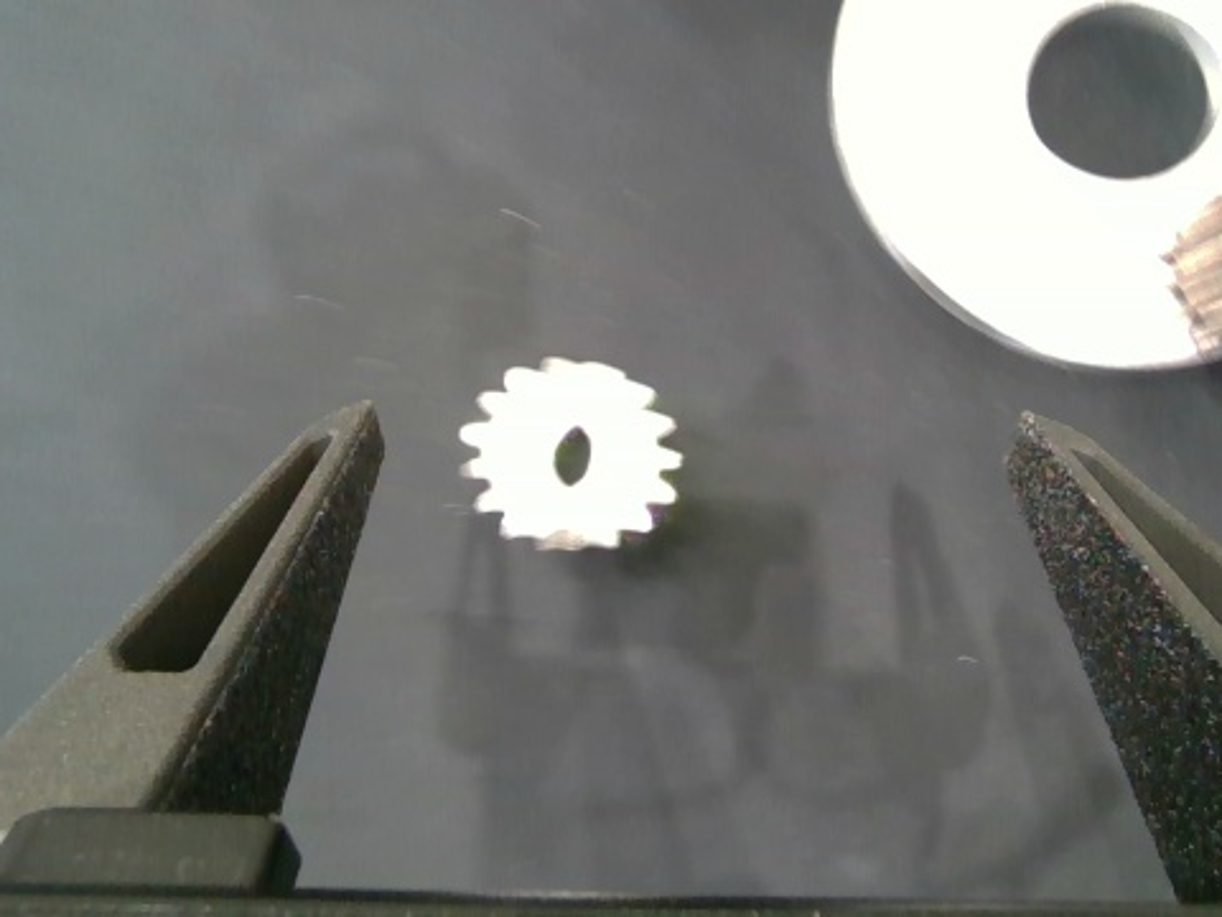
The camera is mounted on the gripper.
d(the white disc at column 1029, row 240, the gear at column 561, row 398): 121 millimetres
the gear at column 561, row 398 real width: 44 millimetres
